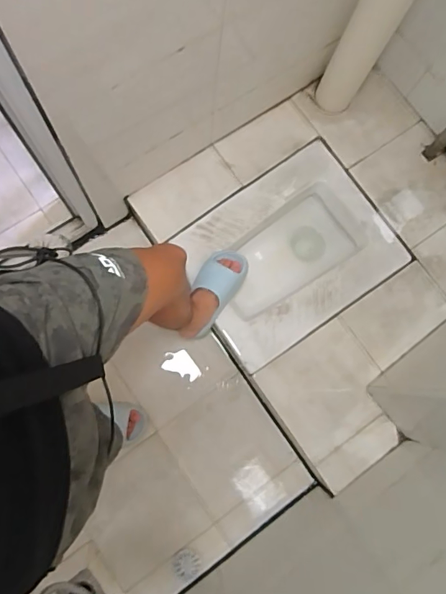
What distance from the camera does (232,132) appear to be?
1.333 m

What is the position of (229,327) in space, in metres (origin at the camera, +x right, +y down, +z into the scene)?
(0.018, 0.084, 1.264)

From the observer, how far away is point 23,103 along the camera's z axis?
77.0 cm

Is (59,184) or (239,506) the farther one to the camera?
(239,506)

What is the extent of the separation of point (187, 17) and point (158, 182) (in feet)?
1.743

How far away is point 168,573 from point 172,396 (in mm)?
470

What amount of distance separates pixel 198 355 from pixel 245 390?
17.8 centimetres

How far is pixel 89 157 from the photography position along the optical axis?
1033 mm

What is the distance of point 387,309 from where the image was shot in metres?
1.261

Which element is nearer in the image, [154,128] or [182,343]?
[154,128]

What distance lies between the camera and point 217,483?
1.314 metres

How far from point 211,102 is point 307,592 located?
1.134m

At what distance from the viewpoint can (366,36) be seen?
45.54 inches

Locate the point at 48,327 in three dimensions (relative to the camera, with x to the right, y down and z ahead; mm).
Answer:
(-217, 38, 565)

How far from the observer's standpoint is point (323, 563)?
0.990 metres

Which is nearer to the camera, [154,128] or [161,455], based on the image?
[154,128]

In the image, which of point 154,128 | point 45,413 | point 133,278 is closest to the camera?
point 45,413

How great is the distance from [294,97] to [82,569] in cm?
145.7

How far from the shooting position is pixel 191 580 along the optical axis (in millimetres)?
1225

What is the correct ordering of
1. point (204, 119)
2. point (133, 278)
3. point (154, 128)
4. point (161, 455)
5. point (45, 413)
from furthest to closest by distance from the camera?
point (161, 455), point (204, 119), point (154, 128), point (133, 278), point (45, 413)

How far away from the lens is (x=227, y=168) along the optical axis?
52.04 inches

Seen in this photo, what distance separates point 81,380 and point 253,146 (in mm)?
981

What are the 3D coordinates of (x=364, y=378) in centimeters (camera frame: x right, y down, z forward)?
(38.6, 22.2, 125.2)
